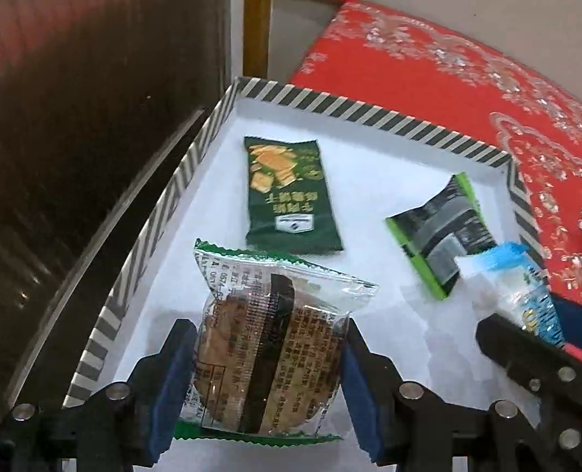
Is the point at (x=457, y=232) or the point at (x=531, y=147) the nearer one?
the point at (x=457, y=232)
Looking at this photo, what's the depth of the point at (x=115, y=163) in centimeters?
about 40.0cm
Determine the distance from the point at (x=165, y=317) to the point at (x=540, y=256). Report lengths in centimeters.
about 22.2cm
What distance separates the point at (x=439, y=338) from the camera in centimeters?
about 16.8cm
